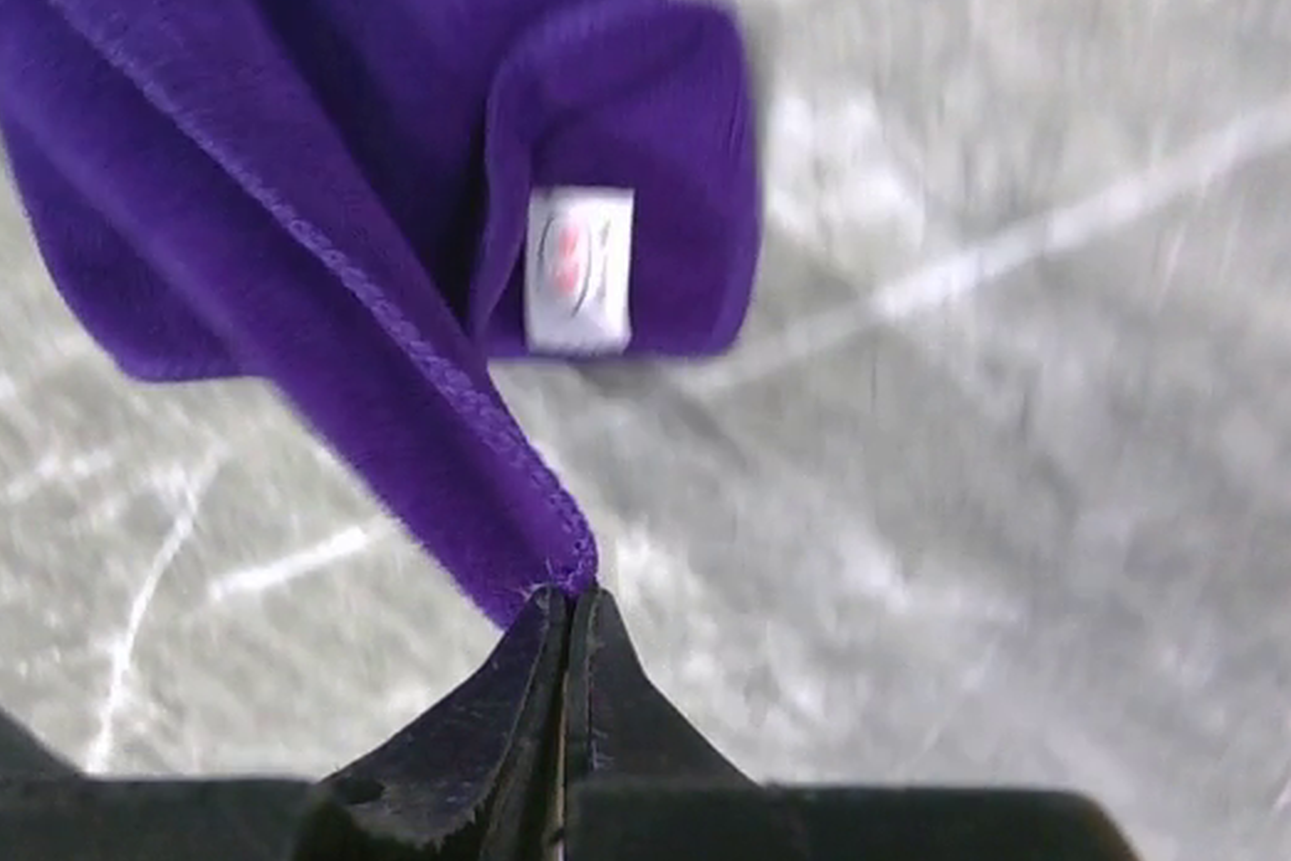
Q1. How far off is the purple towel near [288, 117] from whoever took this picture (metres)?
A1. 0.186 m

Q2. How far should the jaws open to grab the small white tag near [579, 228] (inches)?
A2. 0.9 in

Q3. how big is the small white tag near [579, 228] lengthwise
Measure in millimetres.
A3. 36 mm

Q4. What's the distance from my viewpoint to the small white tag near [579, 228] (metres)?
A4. 0.211 m

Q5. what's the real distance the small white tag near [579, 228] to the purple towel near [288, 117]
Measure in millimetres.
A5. 63 mm

